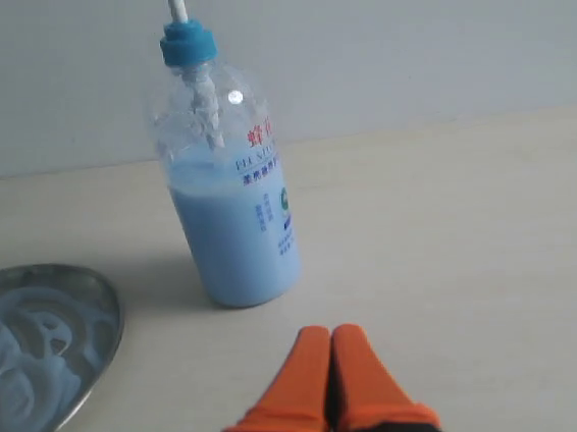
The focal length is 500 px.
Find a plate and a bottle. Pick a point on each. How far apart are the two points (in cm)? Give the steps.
Plate: pixel (104, 306), depth ≈ 43.5 cm
Bottle: pixel (237, 228), depth ≈ 36.8 cm
Gap across the image ≈ 14.2 cm
Depth gap = 43.5 - 36.8 = 6.7 cm
Distance = √(gap across the image² + depth gap²) = √(14.2² + 6.7²) = 15.7 cm
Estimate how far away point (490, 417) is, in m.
0.304
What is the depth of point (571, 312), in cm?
36.6
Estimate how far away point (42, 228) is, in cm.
57.7
